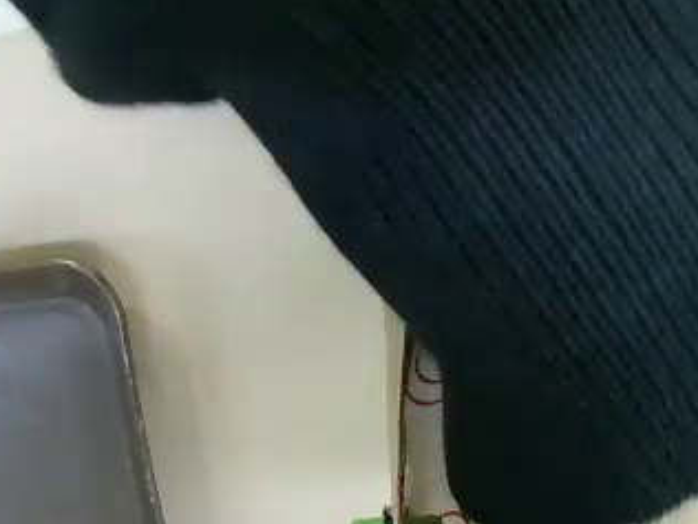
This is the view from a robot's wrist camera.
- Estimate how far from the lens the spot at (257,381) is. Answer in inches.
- 14 in.
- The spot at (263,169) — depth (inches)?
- The camera is 14 in from the spot at (263,169).
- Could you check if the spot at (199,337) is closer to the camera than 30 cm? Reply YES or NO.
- NO
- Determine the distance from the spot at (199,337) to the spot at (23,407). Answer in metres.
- Straight line: 0.10 m.
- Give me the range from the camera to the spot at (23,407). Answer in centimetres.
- 36 cm or so.
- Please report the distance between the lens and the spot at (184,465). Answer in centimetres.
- 36 cm from the camera.
